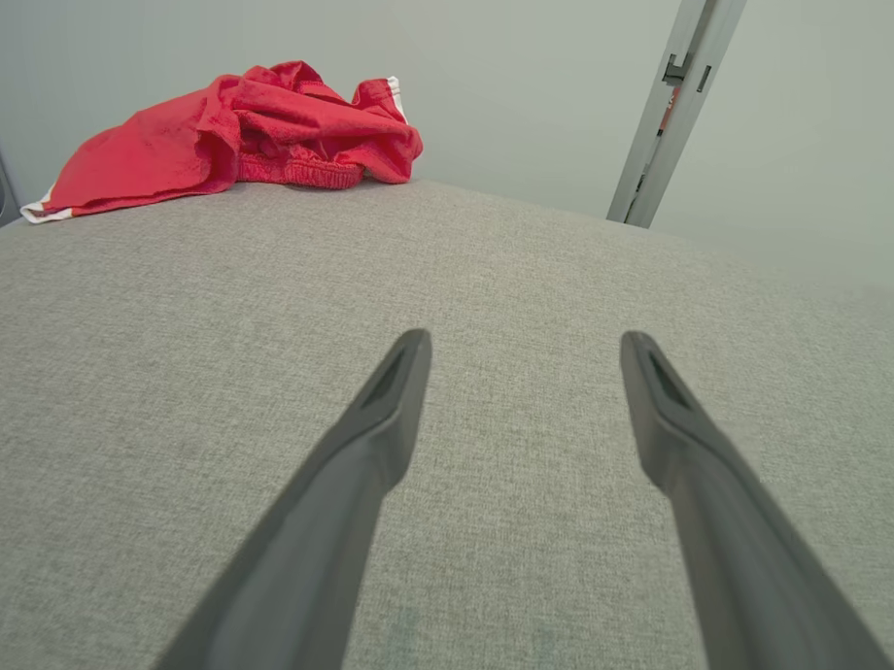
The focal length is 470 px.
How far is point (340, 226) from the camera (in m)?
0.33
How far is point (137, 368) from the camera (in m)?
0.20
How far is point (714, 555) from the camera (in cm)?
6.1
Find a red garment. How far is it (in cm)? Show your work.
Pixel: (262, 127)
Endpoints: (211, 85), (223, 190)
Span in the image = sqrt((223 - 211)^2 + (190 - 85)^2) = 106 px
Real span: about 7.8 cm
Depth = focal length * real span / span in the image = 470 * 7.8 / 106 = 34.6 cm
